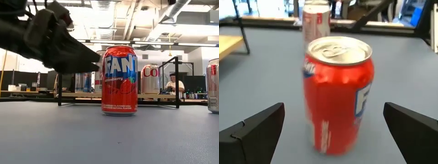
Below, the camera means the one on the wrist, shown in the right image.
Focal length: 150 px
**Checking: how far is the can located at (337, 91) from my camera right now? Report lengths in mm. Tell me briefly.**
The can located at (337, 91) sits 115 mm from the camera.

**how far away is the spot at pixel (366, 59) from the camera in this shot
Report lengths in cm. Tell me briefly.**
The spot at pixel (366, 59) has a depth from the camera of 12.1 cm.

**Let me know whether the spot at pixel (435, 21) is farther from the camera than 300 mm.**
Yes.

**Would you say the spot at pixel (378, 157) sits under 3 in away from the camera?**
No.

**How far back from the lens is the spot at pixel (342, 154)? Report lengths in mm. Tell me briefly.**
From the lens, the spot at pixel (342, 154) is about 170 mm away.

